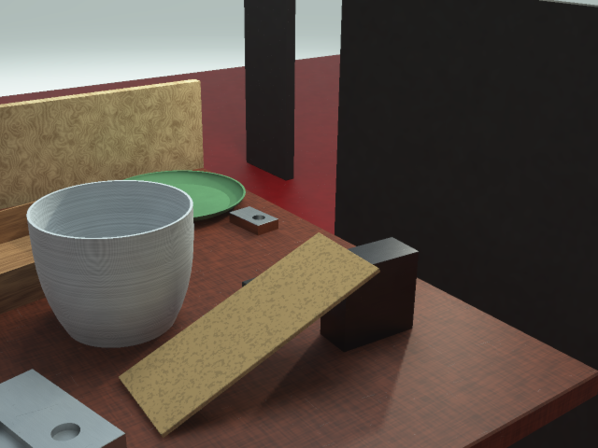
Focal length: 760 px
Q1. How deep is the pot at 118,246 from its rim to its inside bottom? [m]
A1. 0.136 m

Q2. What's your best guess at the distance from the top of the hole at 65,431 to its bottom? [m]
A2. 0.007 m

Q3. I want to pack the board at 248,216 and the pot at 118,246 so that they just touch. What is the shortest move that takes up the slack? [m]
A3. 0.207 m

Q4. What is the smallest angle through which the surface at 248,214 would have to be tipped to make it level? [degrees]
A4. 1°

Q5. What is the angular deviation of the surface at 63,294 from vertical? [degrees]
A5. 8°

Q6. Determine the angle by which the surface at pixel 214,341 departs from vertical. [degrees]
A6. 66°

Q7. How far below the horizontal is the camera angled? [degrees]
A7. 23°

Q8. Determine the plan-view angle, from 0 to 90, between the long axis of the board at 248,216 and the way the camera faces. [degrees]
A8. 43°

